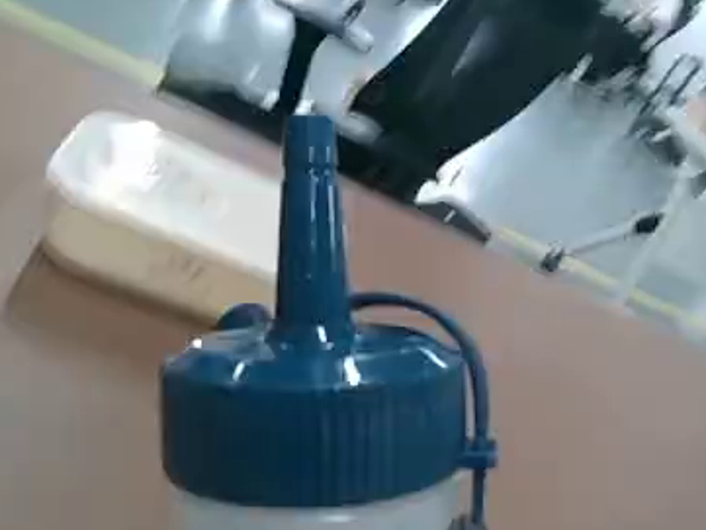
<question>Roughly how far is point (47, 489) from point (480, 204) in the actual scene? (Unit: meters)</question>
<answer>about 2.98 m</answer>
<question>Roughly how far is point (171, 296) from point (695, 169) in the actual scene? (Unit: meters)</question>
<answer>about 2.31 m</answer>
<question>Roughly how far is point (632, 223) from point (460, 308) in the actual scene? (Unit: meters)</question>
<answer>about 2.11 m</answer>
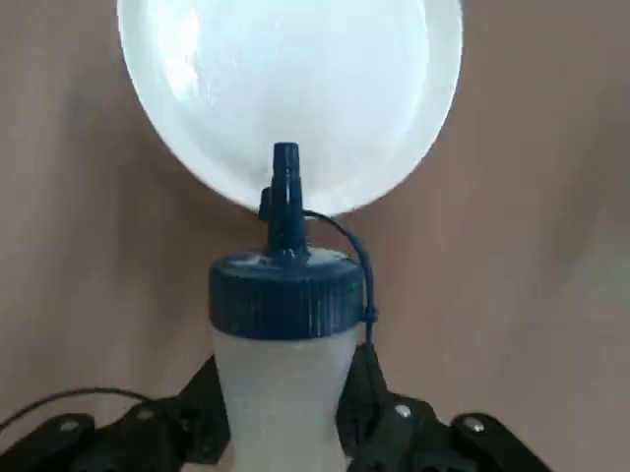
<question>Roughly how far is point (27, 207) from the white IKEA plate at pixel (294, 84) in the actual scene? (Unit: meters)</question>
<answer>about 0.15 m</answer>
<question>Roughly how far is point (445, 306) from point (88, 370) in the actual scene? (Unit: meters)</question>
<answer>about 0.25 m</answer>
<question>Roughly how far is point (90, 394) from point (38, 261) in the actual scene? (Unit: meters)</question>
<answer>about 0.09 m</answer>
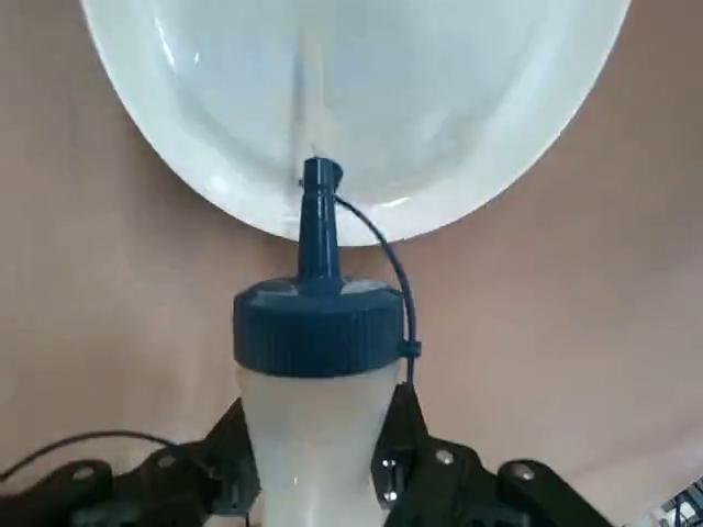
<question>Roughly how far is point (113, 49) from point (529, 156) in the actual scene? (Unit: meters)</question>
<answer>about 0.16 m</answer>
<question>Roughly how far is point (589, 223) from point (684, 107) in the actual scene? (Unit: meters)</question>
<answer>about 0.07 m</answer>
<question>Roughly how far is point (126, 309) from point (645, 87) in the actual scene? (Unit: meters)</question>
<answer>about 0.28 m</answer>
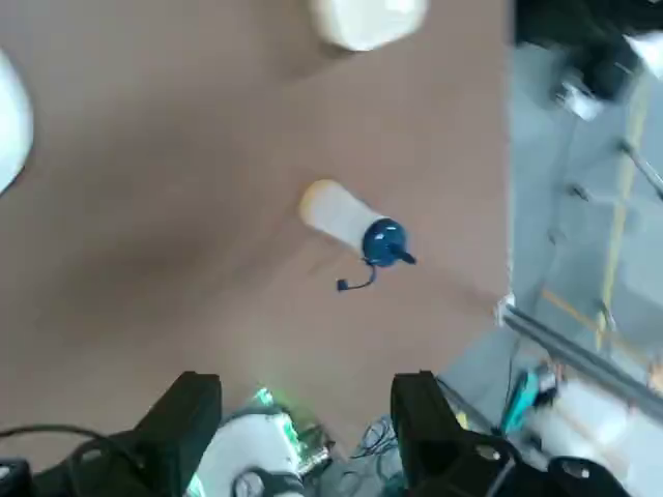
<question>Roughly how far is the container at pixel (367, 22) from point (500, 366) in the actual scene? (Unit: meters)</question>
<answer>about 2.75 m</answer>
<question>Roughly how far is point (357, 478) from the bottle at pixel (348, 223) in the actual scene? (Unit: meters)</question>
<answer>about 2.38 m</answer>
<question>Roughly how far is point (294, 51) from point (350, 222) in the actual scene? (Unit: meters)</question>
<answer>about 0.21 m</answer>
